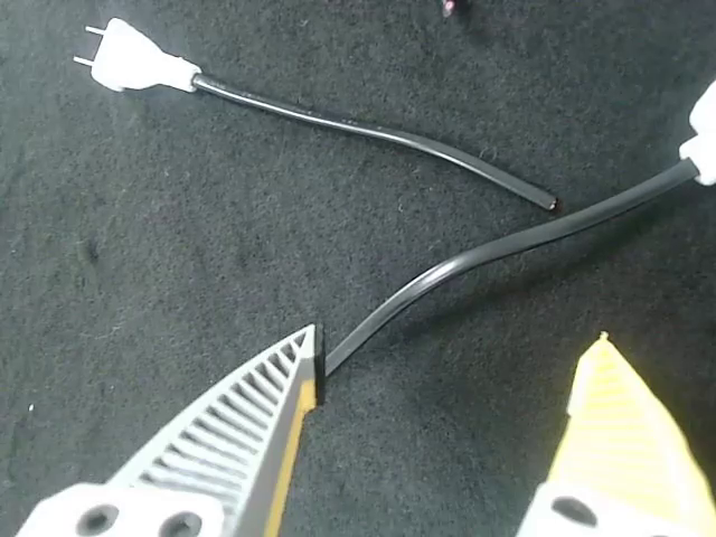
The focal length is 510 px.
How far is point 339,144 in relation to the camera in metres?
0.165

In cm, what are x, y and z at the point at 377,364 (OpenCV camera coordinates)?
(1.0, 3.1, 15.2)

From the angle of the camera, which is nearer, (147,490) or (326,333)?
(147,490)

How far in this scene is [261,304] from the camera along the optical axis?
16.7 cm

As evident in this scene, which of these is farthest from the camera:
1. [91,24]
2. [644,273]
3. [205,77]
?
[91,24]

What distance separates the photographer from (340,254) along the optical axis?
0.526 ft

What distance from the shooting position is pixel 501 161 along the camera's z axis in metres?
0.148

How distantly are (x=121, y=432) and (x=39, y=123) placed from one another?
0.128 meters

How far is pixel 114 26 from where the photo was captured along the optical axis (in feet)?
0.605

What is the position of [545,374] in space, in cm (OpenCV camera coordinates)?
(5.4, 3.0, 13.8)

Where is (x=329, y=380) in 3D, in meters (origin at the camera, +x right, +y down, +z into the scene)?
(-0.005, 0.037, 0.157)

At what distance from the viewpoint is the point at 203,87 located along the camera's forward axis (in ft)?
0.594

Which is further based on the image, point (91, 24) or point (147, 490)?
point (91, 24)

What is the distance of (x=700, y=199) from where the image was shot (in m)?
0.131

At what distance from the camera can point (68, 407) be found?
0.187 metres

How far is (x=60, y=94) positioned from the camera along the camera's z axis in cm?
20.6

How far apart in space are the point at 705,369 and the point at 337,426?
99 millimetres

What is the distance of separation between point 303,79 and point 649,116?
10.4 centimetres

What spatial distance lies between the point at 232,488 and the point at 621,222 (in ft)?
0.383

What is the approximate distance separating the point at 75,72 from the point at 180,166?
6.8 centimetres

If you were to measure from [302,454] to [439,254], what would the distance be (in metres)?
0.074

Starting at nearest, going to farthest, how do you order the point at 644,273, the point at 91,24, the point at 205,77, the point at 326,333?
the point at 644,273 → the point at 326,333 → the point at 205,77 → the point at 91,24

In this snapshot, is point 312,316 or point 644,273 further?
point 312,316
